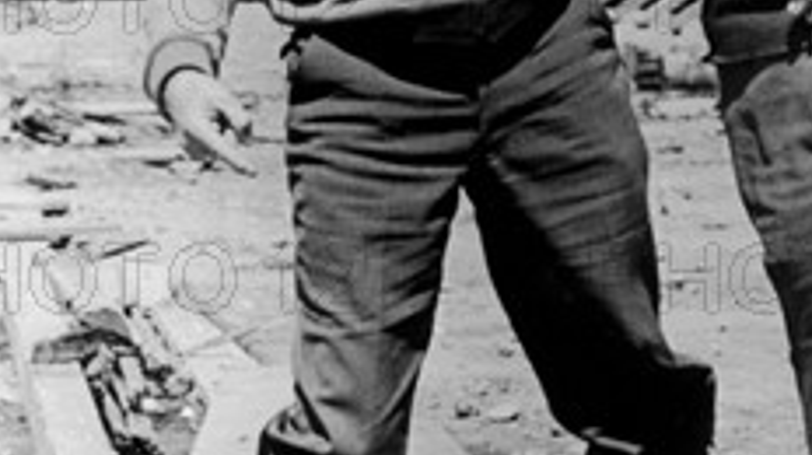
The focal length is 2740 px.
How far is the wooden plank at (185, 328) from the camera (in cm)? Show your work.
Edge pixels: (164, 299), (198, 354)
Physical size ~ 21.8 cm
Size in pixels = sqrt((198 - 164)**2 + (354 - 299)**2) = 65 px
Distance from the camera = focal length * physical size / size in pixels = 2740 * 21.8 / 65 = 919.0 cm
